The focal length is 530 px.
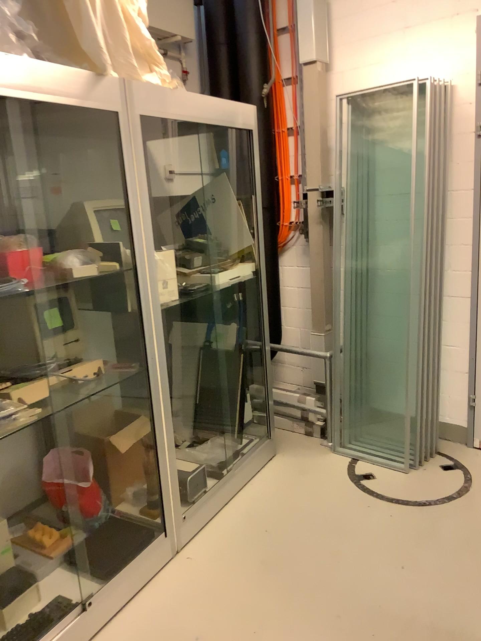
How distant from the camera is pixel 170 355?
10.9ft

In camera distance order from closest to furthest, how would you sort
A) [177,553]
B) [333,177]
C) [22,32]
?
[22,32]
[177,553]
[333,177]

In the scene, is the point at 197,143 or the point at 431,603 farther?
the point at 197,143

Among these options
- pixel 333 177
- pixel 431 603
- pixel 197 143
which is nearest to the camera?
pixel 431 603

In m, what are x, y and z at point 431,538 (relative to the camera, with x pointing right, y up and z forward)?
(0.84, -0.99, 2.34)

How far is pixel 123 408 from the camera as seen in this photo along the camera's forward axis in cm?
276

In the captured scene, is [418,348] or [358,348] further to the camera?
[358,348]

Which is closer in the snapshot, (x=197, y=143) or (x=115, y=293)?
(x=115, y=293)

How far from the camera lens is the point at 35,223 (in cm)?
244

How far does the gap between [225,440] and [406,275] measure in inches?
56.2

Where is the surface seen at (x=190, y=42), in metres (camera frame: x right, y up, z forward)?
(-0.31, 1.72, 3.38)

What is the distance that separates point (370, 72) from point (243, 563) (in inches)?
106

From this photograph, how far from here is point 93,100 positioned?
1.86m

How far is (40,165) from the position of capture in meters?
2.68

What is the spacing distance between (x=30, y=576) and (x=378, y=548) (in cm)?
144

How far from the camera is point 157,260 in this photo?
2520 millimetres

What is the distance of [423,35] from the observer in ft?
9.35

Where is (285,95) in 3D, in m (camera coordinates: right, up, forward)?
(0.30, 1.42, 3.47)

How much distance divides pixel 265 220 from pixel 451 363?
4.87ft

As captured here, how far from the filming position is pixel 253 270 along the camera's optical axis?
303 cm

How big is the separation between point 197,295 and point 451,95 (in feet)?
5.74

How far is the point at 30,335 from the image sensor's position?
1.94 metres

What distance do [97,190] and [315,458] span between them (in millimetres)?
1972
